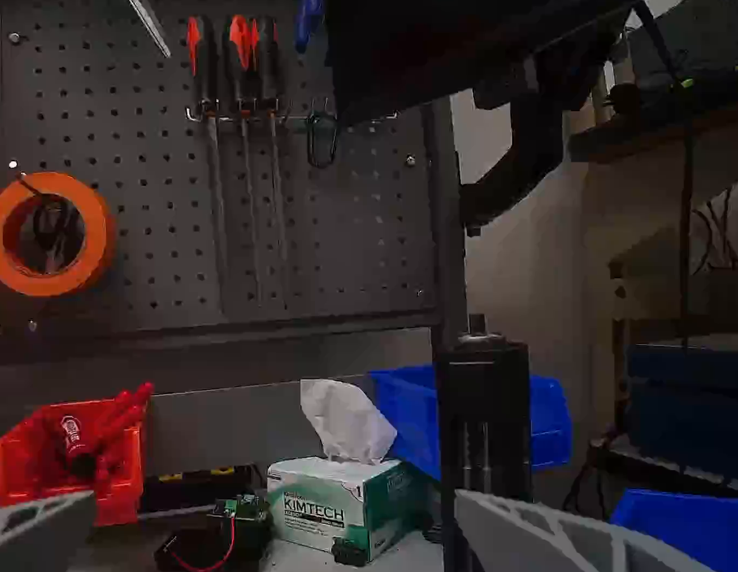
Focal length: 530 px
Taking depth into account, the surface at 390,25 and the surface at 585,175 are 51.5 cm apart.
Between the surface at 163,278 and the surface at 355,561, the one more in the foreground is the surface at 355,561.
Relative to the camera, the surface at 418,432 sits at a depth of 46.2 cm.
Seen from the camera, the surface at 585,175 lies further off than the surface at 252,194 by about 26.8 cm.
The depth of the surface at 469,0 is 34.9 cm.
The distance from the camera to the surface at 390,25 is 40.5 cm.
